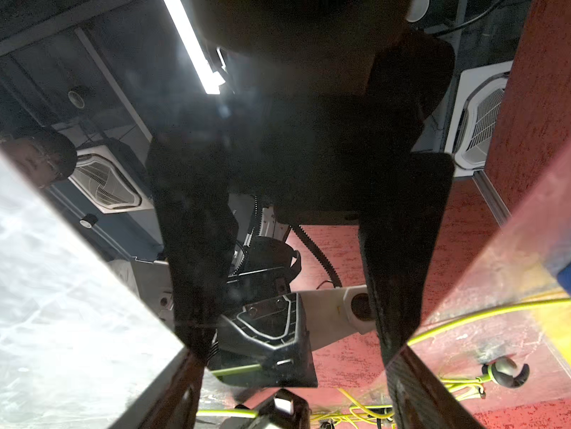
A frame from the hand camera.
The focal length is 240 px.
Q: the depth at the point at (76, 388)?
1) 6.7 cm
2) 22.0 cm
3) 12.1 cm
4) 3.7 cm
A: 3) 12.1 cm
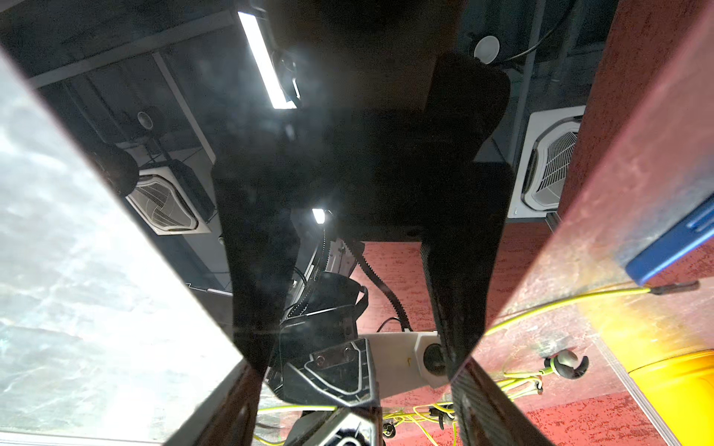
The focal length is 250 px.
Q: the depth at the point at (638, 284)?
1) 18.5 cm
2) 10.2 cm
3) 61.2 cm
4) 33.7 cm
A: 2) 10.2 cm
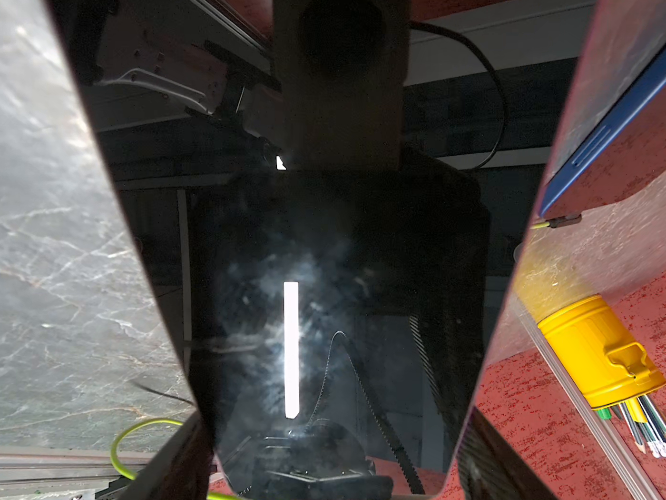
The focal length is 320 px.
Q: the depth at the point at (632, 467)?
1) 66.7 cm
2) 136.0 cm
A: 1) 66.7 cm
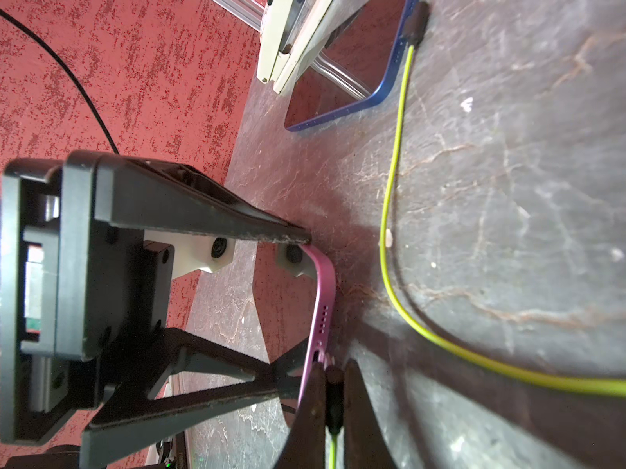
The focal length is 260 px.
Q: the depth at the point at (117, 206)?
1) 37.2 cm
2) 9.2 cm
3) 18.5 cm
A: 2) 9.2 cm
